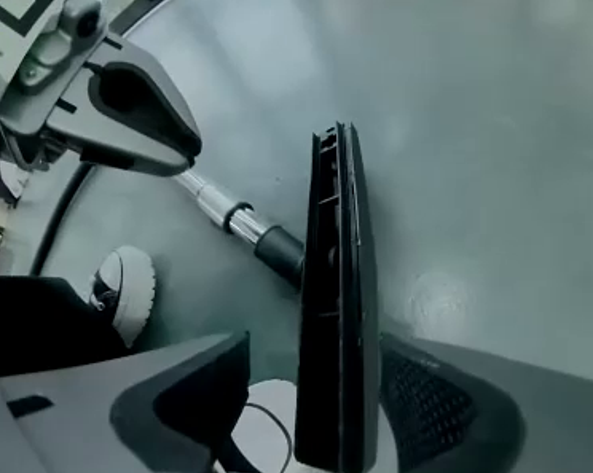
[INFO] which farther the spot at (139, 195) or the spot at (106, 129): The spot at (139, 195)
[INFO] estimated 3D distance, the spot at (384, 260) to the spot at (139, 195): 17 in
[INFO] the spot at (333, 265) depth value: 5 in
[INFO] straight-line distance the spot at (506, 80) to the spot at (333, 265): 12 in
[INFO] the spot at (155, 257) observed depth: 14 in
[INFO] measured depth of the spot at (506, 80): 8 in
